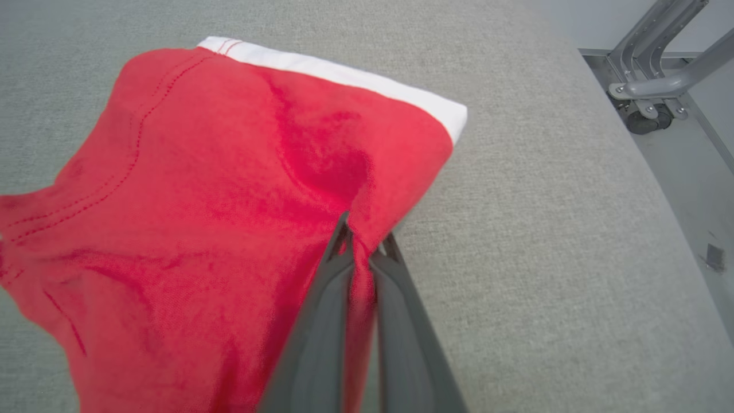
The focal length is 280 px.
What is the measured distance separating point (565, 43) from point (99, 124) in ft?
1.135

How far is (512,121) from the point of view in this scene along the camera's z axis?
184 millimetres

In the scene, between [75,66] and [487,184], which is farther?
[75,66]

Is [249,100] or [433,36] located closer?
[249,100]

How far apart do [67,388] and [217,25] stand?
0.237 metres

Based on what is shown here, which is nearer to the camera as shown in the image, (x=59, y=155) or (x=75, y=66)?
(x=59, y=155)

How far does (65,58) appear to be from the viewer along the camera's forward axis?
188 millimetres

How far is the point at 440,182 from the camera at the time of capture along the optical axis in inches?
6.29

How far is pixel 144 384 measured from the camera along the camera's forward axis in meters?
0.113

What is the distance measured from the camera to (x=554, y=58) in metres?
0.220

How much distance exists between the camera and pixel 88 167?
14.9cm

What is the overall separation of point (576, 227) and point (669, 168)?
0.685m

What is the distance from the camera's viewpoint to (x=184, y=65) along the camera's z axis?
16.6cm

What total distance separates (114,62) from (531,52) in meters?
0.308

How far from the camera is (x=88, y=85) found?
176 mm

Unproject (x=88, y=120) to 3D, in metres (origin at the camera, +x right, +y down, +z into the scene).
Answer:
(-0.168, -0.050, 0.163)

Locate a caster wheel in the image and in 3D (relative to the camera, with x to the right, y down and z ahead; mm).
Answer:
[642,121], at (603, -176, 584)

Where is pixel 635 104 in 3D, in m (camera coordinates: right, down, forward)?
(0.587, -0.215, 0.583)
